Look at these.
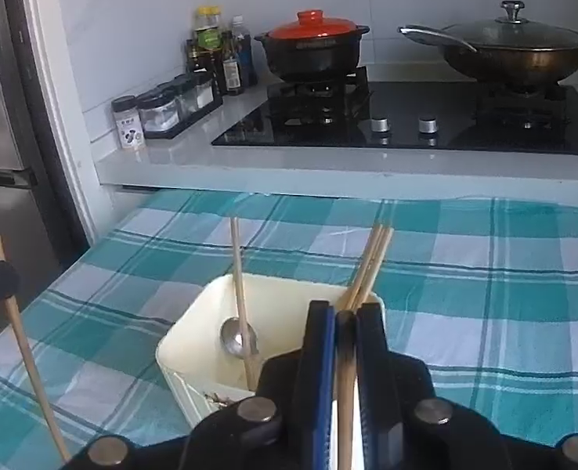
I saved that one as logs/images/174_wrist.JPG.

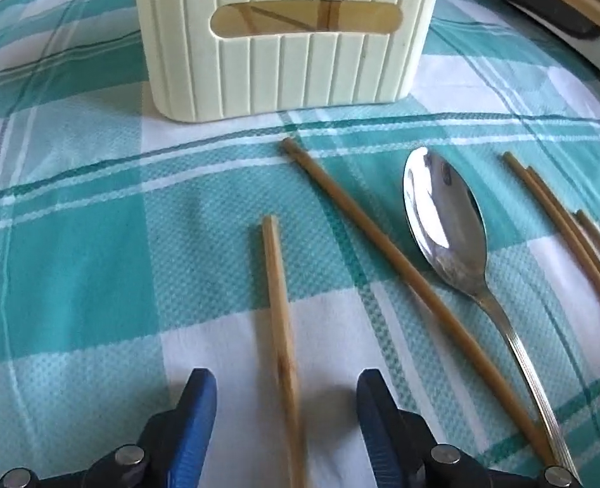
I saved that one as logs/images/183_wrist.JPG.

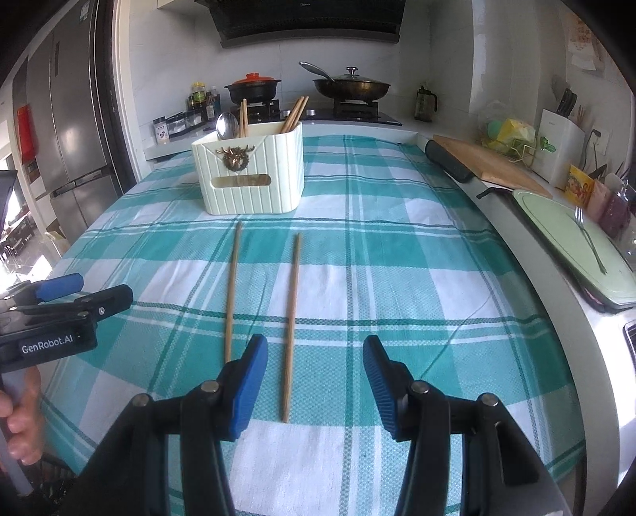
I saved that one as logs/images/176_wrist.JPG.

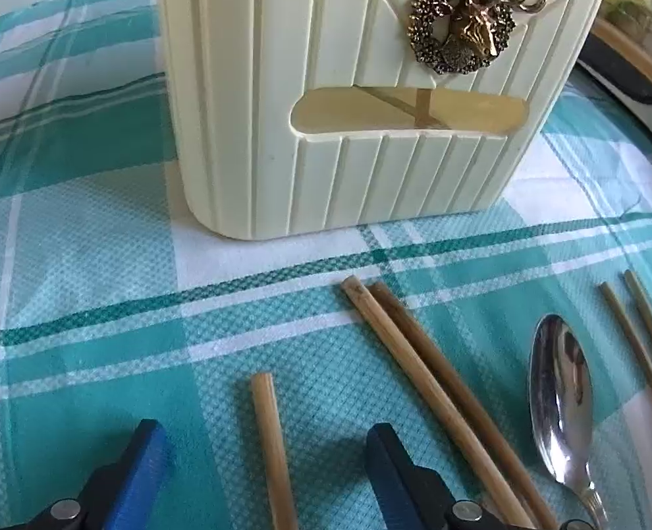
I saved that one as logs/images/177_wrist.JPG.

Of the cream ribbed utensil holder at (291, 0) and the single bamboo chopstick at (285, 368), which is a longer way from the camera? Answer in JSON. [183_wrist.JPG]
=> {"estimate": "cream ribbed utensil holder"}
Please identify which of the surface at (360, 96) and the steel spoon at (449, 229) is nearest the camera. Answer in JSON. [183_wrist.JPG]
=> {"estimate": "steel spoon at (449, 229)"}
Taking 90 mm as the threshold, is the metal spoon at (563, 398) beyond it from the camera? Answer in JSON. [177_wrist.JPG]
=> {"estimate": true}
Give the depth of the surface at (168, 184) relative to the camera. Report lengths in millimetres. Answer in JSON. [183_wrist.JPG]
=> {"estimate_mm": 171}
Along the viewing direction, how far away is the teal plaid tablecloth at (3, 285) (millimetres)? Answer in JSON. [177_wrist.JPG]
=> {"estimate_mm": 127}
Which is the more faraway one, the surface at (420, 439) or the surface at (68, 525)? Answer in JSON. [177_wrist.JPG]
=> {"estimate": "surface at (420, 439)"}
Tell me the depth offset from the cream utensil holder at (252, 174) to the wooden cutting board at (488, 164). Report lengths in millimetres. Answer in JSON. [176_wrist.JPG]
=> {"estimate_mm": 61}
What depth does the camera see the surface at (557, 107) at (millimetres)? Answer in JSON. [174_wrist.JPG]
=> {"estimate_mm": 775}
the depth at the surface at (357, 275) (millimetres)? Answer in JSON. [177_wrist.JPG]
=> {"estimate_mm": 154}
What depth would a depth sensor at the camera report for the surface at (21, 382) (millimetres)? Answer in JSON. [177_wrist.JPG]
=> {"estimate_mm": 107}
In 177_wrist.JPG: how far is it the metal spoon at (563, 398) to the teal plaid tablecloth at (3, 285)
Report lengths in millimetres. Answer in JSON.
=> {"estimate_mm": 217}
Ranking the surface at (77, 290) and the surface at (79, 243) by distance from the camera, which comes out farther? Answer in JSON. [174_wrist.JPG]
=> {"estimate": "surface at (79, 243)"}
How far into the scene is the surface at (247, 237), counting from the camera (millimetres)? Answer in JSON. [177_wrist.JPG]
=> {"estimate_mm": 154}
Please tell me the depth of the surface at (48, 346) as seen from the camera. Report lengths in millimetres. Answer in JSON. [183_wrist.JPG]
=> {"estimate_mm": 120}
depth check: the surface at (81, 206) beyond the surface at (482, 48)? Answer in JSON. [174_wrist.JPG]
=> {"estimate": true}
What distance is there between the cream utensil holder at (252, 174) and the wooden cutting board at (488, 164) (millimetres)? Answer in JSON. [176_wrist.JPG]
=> {"estimate_mm": 468}
